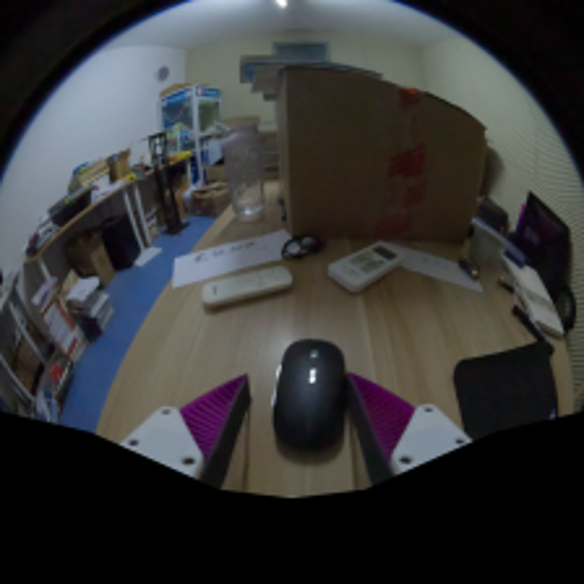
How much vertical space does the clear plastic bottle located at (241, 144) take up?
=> It's 19.7 cm tall.
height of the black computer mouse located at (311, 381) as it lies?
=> I'd say 4.5 cm.
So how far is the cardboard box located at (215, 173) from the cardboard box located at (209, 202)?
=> The distance is about 68.3 cm.
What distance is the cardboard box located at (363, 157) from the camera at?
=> I'd estimate 29.8 cm.
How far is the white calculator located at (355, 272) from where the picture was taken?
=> 29.7 cm, roughly.
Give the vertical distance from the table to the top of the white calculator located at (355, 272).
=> Its top is 1.9 cm up.
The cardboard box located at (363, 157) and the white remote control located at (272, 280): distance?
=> They're about 23.7 cm apart.
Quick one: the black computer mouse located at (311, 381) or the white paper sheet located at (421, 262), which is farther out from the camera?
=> I'd go with the white paper sheet.
